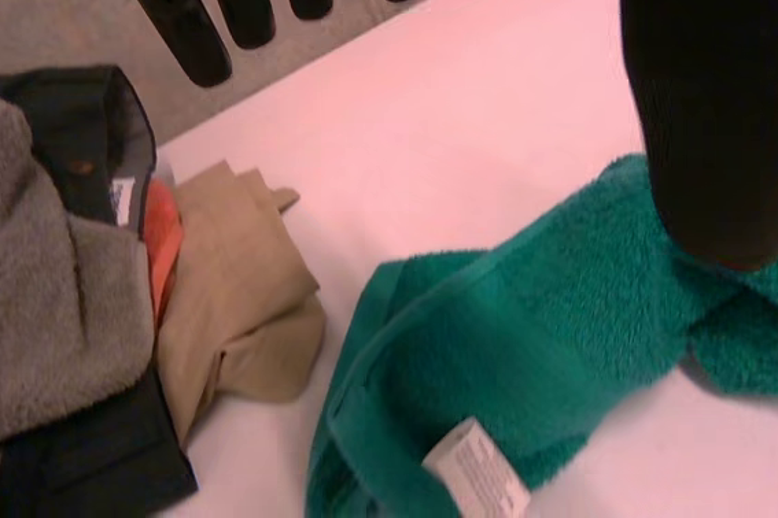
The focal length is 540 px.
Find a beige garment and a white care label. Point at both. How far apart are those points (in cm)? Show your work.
Beige garment: at (242, 326), depth ≈ 27.7 cm
White care label: at (124, 185), depth ≈ 40.5 cm
Difference in the image plane ≈ 15.0 cm
Depth difference = 40.5 − 27.7 = 12.8 cm
Distance = √(difference in the image plane² + depth difference²) = √(15.0² + 12.8²) = 19.7 cm
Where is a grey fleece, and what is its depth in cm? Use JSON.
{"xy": [59, 288], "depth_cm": 28.2}
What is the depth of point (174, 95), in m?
0.611
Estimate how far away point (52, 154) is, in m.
0.391
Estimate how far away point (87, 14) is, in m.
0.539
